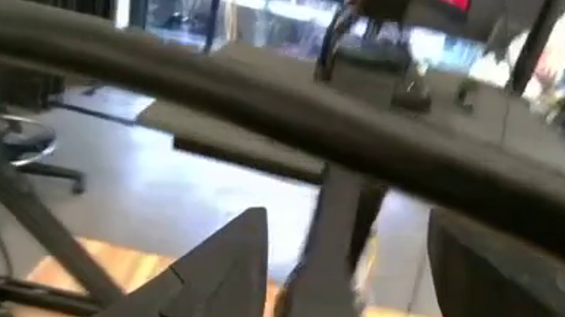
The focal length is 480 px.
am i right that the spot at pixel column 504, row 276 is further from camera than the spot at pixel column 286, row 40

no

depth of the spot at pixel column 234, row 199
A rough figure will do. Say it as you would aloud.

two hundred twenty-eight centimetres

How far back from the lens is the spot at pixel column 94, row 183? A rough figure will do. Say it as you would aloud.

two hundred fifteen centimetres

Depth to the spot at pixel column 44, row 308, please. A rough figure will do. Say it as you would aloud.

fifty-eight centimetres

